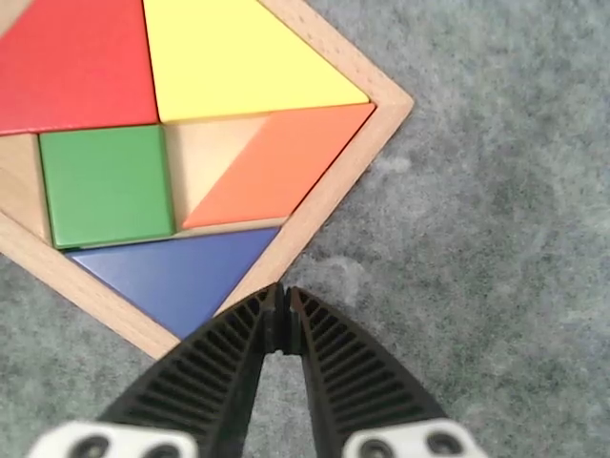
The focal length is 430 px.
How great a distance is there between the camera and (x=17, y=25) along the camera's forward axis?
5.24 inches

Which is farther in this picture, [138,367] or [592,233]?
[592,233]

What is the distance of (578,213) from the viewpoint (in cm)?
17.2

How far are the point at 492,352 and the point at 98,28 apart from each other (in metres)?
0.181

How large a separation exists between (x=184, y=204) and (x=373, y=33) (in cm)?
9.2

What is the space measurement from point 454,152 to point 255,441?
0.130 metres

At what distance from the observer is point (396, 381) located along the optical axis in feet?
0.294

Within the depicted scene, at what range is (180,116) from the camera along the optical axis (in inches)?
5.57

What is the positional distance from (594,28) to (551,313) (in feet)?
0.376

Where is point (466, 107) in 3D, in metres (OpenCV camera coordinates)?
(0.058, -0.046, 0.163)

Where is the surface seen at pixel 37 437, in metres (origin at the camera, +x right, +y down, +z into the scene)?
(-0.093, 0.070, 0.144)

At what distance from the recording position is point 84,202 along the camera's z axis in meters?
0.137

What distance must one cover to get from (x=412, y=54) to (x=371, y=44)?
1.6 centimetres

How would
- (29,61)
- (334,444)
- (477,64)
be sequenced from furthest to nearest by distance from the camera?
(477,64) > (29,61) > (334,444)

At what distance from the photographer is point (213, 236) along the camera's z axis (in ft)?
0.475

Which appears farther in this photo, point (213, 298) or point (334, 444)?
point (213, 298)

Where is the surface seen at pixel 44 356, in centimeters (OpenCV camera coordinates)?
(-9.0, 4.3, 14.4)

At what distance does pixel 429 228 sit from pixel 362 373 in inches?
3.30

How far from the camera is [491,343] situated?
16.9 cm

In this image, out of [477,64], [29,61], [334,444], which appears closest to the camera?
[334,444]

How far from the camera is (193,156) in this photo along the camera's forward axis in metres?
0.146

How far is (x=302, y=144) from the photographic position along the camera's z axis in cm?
14.9

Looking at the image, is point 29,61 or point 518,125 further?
point 518,125
